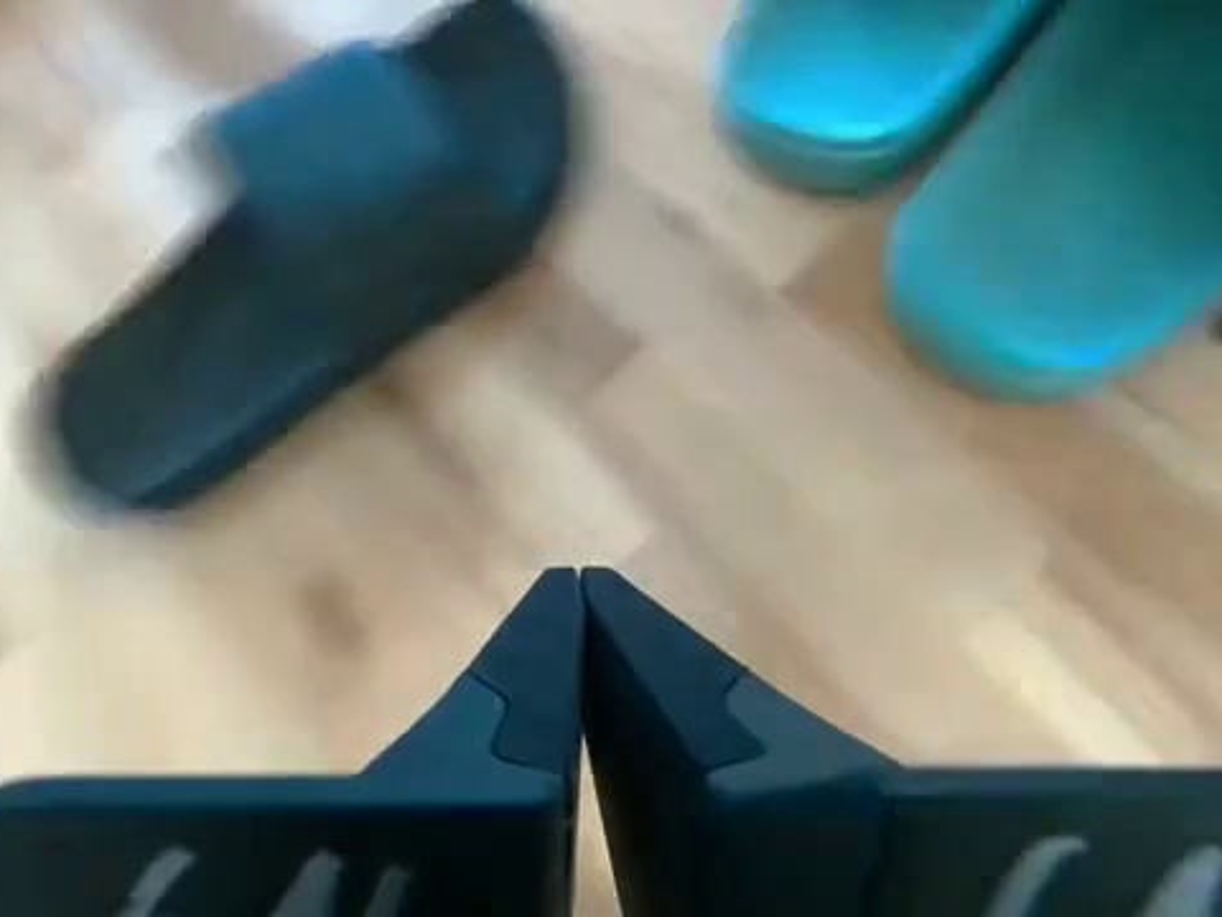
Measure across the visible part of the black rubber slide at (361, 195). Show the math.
Actual size ≈ 24.2 cm
Edges: (48, 420), (555, 56)
Size in the image = √((555 − 48)² + (420 − 56)²) = 624 px
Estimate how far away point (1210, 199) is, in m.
0.223
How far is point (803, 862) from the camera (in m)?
0.044
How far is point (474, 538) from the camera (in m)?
0.293
